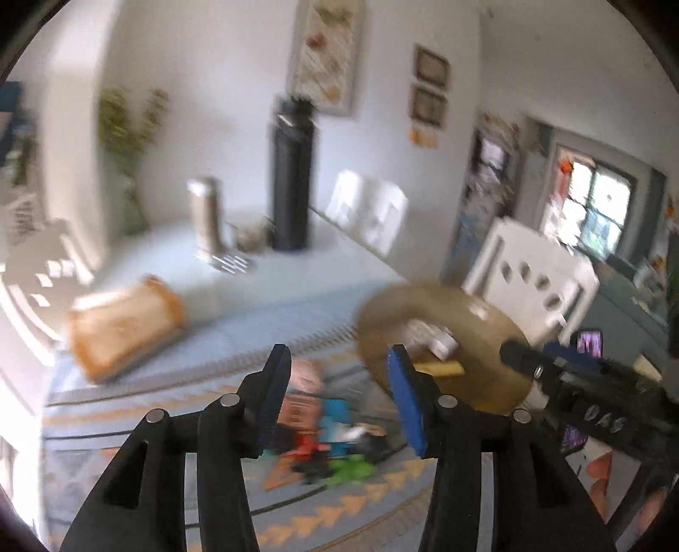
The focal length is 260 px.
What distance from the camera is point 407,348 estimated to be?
15.12 inches

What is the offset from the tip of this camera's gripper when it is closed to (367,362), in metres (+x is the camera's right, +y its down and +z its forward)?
(0.034, 0.051, 0.145)

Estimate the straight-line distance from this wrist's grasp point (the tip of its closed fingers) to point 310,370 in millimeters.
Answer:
220

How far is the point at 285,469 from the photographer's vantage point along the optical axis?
218mm

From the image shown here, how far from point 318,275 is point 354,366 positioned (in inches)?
10.32

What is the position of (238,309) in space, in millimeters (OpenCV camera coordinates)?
(-174, 46, 440)

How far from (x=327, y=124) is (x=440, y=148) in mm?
713

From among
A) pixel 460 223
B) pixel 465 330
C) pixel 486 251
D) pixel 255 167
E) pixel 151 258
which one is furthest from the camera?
pixel 460 223

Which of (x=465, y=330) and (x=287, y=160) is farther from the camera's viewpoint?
(x=287, y=160)

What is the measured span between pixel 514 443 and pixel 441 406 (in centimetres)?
3.0

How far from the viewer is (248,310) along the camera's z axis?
44.3cm

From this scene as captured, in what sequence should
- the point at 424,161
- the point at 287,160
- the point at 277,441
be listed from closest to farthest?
the point at 277,441
the point at 287,160
the point at 424,161

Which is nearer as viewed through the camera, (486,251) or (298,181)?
(298,181)

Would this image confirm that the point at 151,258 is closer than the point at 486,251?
Yes

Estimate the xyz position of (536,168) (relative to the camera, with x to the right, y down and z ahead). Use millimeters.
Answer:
(3729, -2145, 3466)

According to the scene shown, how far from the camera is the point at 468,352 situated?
384 mm

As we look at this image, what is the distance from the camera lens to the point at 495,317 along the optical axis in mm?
373

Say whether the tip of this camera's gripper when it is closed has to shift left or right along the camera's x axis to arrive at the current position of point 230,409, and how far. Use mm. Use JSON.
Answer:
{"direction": "left", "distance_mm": 35}

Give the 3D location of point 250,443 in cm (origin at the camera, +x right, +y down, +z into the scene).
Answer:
(-2.7, 4.9, 6.6)

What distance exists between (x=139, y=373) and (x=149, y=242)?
1.813 feet

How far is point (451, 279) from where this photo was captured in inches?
82.22

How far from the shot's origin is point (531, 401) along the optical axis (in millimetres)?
294

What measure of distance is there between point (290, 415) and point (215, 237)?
47.4 cm

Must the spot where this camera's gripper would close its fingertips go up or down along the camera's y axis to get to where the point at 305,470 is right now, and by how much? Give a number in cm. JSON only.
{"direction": "down", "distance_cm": 14.9}

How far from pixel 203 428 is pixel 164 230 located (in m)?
0.905

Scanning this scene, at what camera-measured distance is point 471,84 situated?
3.583 ft

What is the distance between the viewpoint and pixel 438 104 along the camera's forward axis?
43.21 inches
